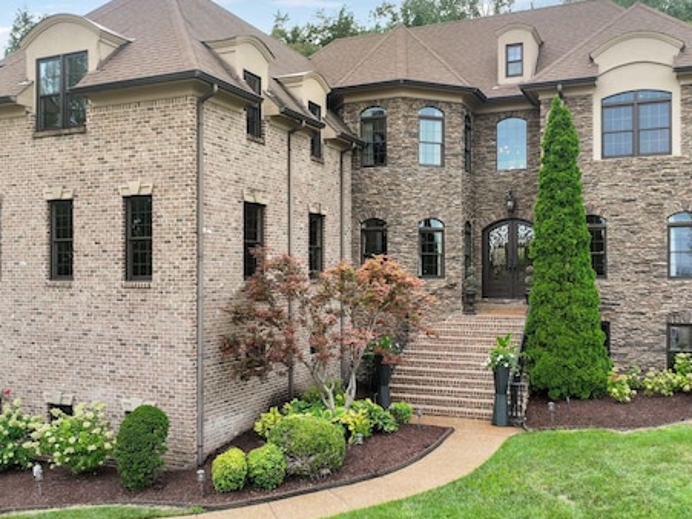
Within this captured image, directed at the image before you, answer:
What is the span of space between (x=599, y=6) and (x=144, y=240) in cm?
1667

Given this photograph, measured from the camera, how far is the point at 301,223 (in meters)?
13.5

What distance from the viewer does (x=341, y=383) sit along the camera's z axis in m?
13.0

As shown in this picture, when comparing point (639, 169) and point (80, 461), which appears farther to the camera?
point (639, 169)

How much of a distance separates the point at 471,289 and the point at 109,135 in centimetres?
1056

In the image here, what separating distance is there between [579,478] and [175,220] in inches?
305

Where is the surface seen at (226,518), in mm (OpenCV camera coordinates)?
(-1610, 3487, 7597)

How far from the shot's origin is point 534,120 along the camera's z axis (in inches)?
660

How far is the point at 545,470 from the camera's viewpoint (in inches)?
334

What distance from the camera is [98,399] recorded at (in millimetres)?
10647

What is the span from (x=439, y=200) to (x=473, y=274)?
2617mm

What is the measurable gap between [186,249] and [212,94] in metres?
2.79

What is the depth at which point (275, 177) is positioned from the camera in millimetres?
12500

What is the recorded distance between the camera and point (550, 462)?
8.79 meters

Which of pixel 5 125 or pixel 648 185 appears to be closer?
pixel 5 125

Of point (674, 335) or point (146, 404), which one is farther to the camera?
point (674, 335)

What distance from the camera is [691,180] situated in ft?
46.3

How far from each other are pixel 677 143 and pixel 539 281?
5112 mm

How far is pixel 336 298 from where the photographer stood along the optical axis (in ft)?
36.2

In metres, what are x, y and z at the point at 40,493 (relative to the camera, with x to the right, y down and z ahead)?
(-4.91, 3.77, 9.12)

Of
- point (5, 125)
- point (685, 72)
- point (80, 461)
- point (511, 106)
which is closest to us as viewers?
point (80, 461)

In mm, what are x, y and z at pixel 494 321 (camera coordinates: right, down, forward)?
(3947, 1647, 14916)

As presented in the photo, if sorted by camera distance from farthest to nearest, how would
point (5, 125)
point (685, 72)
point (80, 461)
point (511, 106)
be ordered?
point (511, 106) > point (685, 72) > point (5, 125) > point (80, 461)
